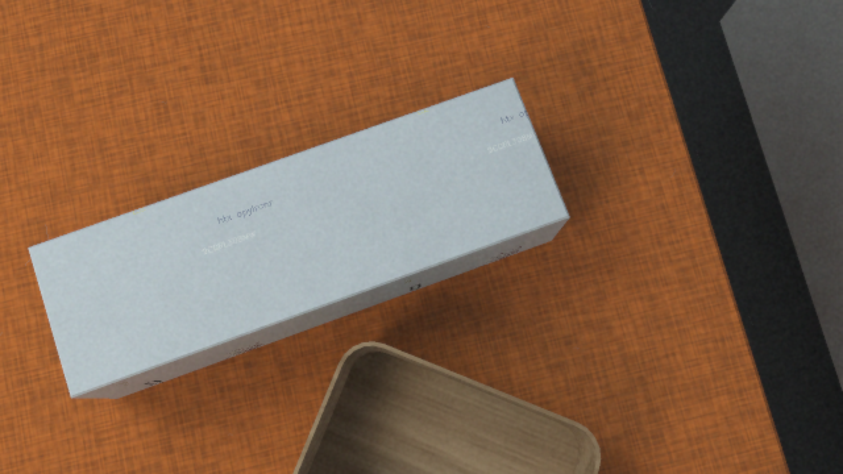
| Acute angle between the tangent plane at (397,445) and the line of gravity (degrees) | 90 |
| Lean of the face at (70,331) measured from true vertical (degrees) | 90 |
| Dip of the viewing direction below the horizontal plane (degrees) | 79 |
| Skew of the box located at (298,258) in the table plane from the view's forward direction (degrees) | 71 |
